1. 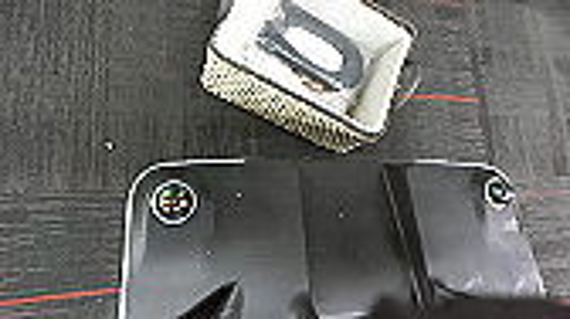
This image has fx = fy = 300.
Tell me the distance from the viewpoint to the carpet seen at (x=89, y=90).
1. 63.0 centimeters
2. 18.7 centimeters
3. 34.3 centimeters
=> 1. 63.0 centimeters
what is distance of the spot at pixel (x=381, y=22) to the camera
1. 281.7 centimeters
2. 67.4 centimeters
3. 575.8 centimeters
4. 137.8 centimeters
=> 2. 67.4 centimeters
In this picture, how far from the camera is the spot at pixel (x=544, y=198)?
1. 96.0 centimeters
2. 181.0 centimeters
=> 1. 96.0 centimeters
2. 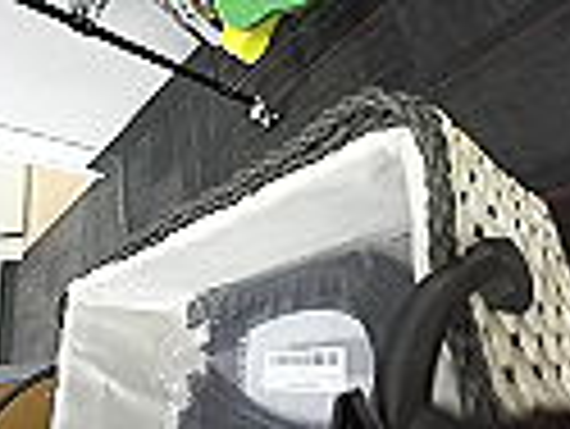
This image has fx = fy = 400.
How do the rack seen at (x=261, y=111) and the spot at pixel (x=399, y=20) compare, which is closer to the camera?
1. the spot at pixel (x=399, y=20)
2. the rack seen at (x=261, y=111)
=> 1. the spot at pixel (x=399, y=20)
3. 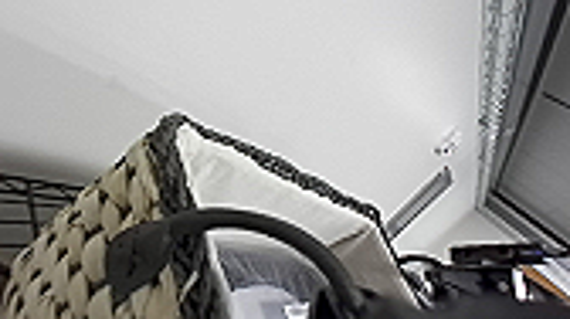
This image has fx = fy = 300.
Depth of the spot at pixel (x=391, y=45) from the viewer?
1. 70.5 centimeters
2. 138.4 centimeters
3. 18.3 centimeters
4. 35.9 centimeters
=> 1. 70.5 centimeters
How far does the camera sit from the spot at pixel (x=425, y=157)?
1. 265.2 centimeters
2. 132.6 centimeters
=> 2. 132.6 centimeters
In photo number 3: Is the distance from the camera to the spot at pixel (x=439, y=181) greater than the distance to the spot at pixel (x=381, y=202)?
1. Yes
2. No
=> 1. Yes
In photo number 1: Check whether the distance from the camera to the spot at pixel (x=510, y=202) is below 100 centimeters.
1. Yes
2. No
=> 1. Yes
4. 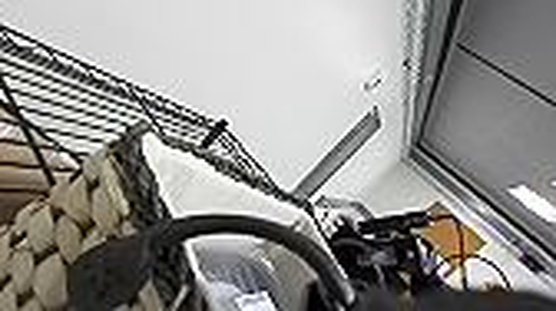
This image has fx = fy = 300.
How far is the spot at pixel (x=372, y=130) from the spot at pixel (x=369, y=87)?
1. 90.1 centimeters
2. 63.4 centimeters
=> 2. 63.4 centimeters
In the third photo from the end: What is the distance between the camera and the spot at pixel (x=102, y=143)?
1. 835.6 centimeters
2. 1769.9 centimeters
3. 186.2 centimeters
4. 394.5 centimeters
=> 3. 186.2 centimeters
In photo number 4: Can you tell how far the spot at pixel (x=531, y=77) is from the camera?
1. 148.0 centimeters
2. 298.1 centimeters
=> 1. 148.0 centimeters
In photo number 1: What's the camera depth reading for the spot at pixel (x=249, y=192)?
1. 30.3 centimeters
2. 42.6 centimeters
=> 2. 42.6 centimeters
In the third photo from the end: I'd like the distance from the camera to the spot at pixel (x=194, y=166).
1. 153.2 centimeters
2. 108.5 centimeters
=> 1. 153.2 centimeters
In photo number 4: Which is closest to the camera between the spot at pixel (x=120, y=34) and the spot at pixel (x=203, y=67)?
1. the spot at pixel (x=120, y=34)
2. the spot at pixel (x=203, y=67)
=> 1. the spot at pixel (x=120, y=34)
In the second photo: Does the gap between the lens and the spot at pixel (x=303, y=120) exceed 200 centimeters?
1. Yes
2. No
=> 2. No
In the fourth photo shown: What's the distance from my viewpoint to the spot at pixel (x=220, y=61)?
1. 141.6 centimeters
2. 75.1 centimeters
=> 2. 75.1 centimeters
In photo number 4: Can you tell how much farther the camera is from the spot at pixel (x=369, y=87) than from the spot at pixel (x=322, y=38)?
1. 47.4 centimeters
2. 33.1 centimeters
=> 1. 47.4 centimeters
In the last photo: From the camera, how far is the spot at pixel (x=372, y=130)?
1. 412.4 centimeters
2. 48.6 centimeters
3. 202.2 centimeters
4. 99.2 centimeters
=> 3. 202.2 centimeters
